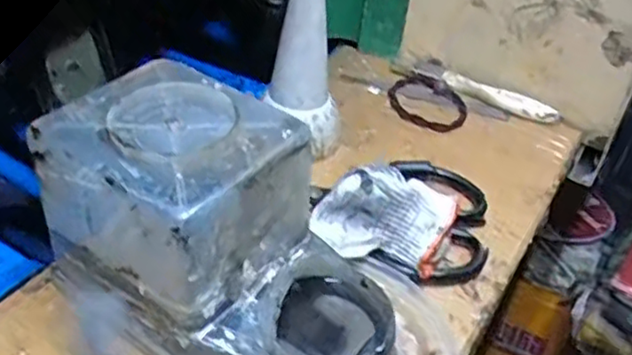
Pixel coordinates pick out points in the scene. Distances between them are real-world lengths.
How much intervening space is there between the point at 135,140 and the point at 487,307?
23.0 centimetres

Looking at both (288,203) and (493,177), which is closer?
(288,203)

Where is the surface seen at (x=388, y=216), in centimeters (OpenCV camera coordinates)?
(4.4, 2.4, 40.7)

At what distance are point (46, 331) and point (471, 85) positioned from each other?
1.261 ft

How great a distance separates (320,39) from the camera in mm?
466

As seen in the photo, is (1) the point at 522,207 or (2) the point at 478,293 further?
(1) the point at 522,207

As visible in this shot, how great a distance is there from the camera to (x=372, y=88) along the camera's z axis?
1.905 ft

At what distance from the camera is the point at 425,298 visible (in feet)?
1.320

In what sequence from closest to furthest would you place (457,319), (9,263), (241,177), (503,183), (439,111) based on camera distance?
(241,177) → (457,319) → (9,263) → (503,183) → (439,111)

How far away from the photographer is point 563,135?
547 millimetres

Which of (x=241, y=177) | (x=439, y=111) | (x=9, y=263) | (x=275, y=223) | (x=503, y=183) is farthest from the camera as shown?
(x=439, y=111)

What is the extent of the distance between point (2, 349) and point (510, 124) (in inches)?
16.10

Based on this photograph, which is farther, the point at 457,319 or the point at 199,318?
the point at 457,319

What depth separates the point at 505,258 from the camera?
443 millimetres

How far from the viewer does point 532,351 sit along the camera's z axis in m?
0.961

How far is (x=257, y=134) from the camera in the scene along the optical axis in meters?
0.336

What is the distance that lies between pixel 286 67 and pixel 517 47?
208mm

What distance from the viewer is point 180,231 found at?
291mm

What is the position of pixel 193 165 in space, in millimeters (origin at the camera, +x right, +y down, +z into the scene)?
(-57, -6, 313)

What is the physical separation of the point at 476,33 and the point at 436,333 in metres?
0.288

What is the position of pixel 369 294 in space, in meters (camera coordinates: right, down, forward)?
(0.029, 0.063, 0.361)

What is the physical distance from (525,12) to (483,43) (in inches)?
1.82

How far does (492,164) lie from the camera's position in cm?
51.5
